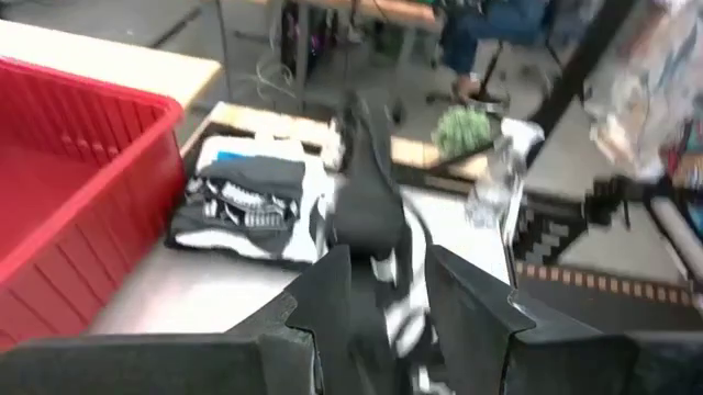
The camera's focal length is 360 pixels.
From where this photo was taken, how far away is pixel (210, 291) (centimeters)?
61.7 centimeters.
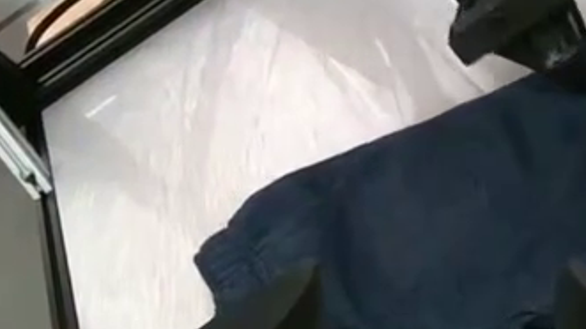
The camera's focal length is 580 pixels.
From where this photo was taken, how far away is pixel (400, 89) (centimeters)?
42.5 centimeters.
